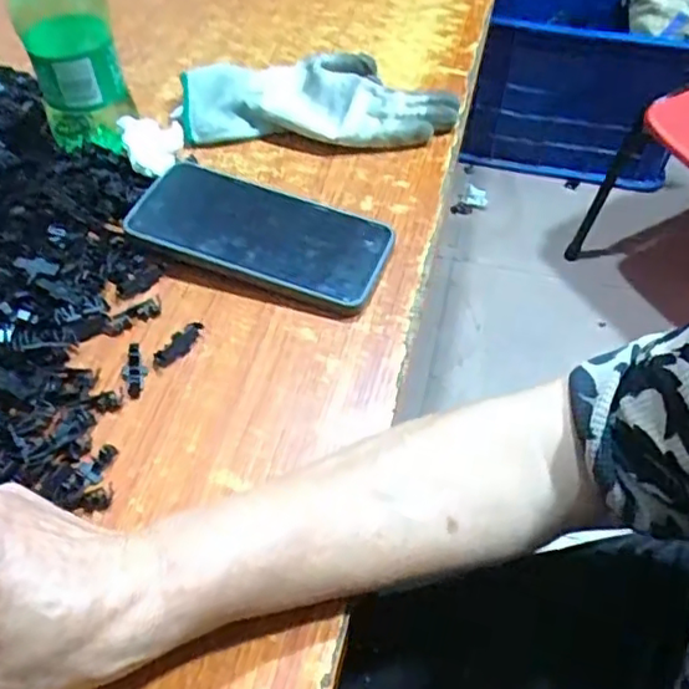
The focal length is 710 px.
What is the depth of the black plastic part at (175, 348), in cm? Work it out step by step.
Edges: (200, 322), (155, 369)
Actual span across the view: about 3.8 cm
Span in the image = sqrt((200 - 155)^2 + (369 - 322)^2) = 65 px
Depth = focal length * actual span / span in the image = 710 * 3.8 / 65 = 41.5 cm
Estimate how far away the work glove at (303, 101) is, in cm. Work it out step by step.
Edges: (181, 101), (459, 101)
Actual span across the view: about 21.5 cm
Span in the image = 459 - 181 = 278 px
Depth = focal length * actual span / span in the image = 710 * 21.5 / 278 = 54.9 cm
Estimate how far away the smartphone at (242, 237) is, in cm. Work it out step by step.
Edges: (141, 196), (381, 274)
Actual span across the view: about 16.4 cm
Span in the image = sqrt((381 - 141)^2 + (274 - 196)^2) = 252 px
Depth = focal length * actual span / span in the image = 710 * 16.4 / 252 = 46.2 cm
